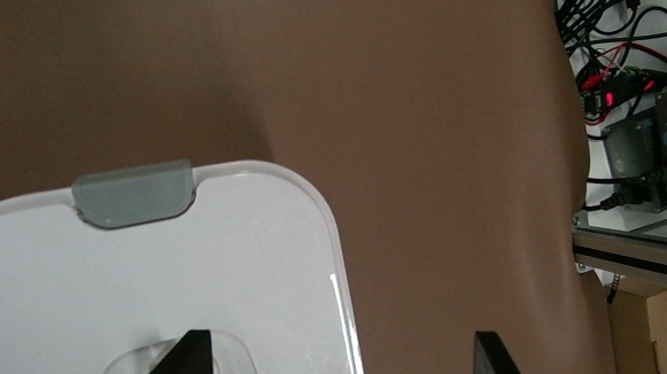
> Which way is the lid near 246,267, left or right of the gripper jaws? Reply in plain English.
Pretty sure it's left.
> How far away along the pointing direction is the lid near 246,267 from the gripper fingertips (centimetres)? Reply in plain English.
Approximately 12.4 centimeters.
